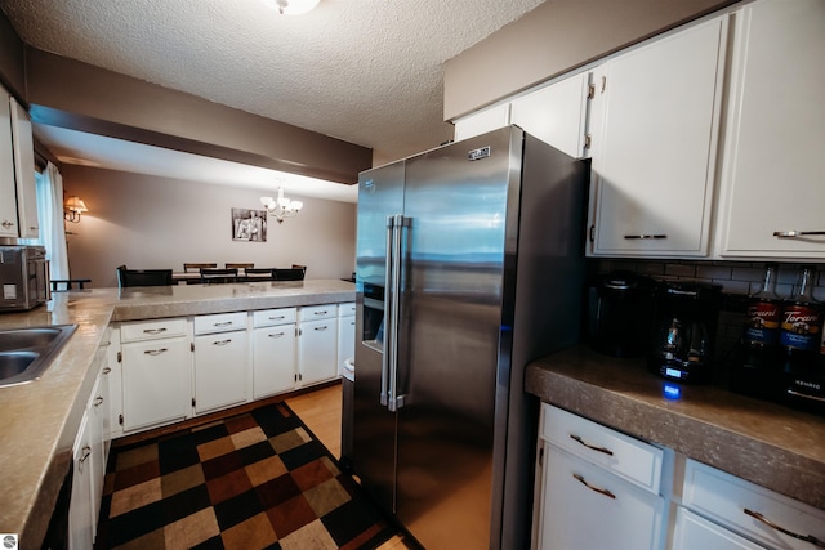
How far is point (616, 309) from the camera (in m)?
1.309
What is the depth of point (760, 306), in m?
1.028
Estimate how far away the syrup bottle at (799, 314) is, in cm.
96.5
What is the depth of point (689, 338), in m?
1.080
